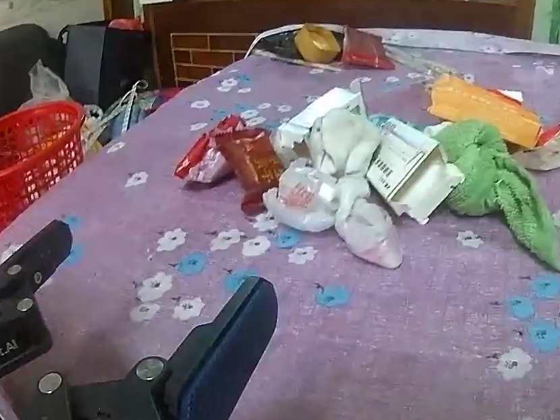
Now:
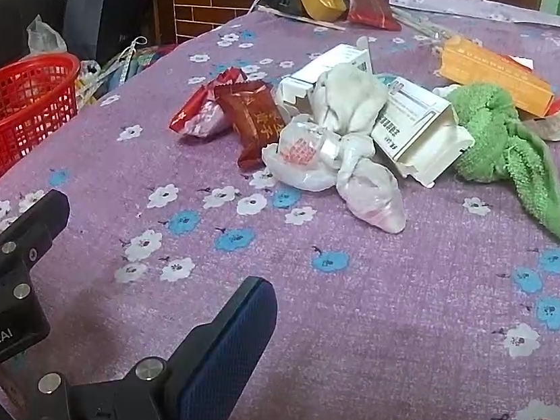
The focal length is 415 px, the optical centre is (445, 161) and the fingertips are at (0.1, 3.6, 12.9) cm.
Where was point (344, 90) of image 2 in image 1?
[338, 135]
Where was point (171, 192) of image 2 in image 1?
[179, 236]
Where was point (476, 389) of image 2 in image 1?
[471, 410]
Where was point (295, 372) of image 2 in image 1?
[300, 399]
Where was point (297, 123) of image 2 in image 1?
[295, 168]
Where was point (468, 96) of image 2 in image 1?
[457, 134]
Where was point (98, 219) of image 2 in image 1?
[110, 262]
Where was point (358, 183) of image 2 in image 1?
[355, 223]
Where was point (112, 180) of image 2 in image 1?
[122, 225]
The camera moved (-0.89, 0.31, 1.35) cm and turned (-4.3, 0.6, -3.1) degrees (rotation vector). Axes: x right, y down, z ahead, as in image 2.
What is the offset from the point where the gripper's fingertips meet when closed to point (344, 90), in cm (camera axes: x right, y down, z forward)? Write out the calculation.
Same point in image 1: (338, 135)
Lens distortion: small
Corrected for the turn = (338, 135) rotated by (4.3, -0.6, 3.1) degrees = (335, 97)
Disparity in x = 335 − 344 = -9 px, too small to triangulate
Depth ≈ 27.2 cm
Right of the camera ≈ -6.9 cm
Down from the camera ≈ -4.8 cm
Offset = (right, down, depth) − fingertips = (-6.9, -4.8, 27.2) − (0.1, 3.6, 12.9) = (-7.0, -8.4, 14.3) cm
Between the fingers? no
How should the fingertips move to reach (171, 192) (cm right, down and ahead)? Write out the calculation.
Same point in image 1: (179, 236)
Lens distortion: too large to triangulate
Depth ≈ 23.6 cm
Right of the camera ≈ -18.6 cm
Down from the camera ≈ 2.1 cm
Offset = (right, down, depth) − fingertips = (-18.6, 2.1, 23.6) − (0.1, 3.6, 12.9) = (-18.7, -1.5, 10.7) cm
Between the fingers? no
